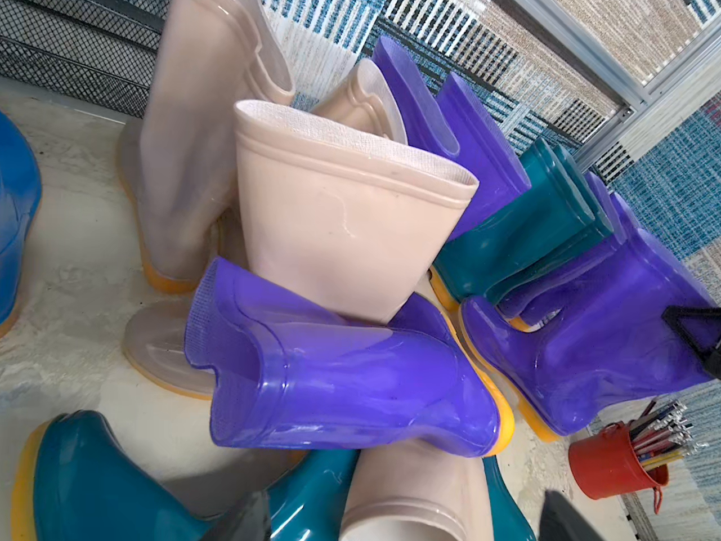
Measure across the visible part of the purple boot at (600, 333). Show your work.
Actual size ≈ 26.6 cm
Opposite edges: (503, 374), (705, 291)
Apparent size = √((705 - 503)² + (374 - 291)²) = 218 px
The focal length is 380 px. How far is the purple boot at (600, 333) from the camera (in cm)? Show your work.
Depth = focal length × actual size / apparent size = 380 × 26.6 / 218 = 46.4 cm
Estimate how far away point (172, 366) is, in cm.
35.9
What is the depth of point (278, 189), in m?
0.253
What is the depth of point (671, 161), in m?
0.747
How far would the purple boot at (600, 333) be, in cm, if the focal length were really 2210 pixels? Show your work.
Depth = focal length × actual size / apparent size = 2210 × 26.6 / 218 = 269.7 cm
